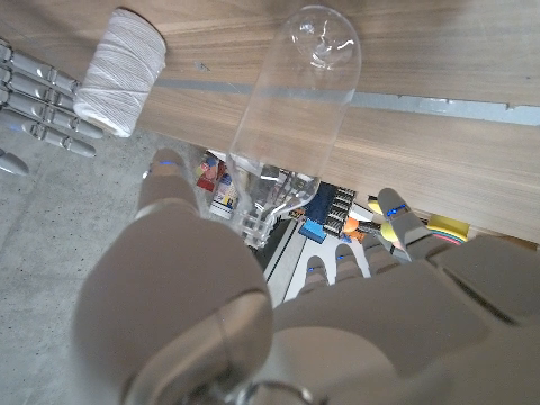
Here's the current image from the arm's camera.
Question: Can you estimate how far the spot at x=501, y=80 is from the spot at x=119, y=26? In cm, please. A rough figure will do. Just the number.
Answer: 30

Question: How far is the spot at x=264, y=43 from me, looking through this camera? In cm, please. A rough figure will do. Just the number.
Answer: 20

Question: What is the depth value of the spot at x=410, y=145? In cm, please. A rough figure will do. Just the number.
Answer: 24

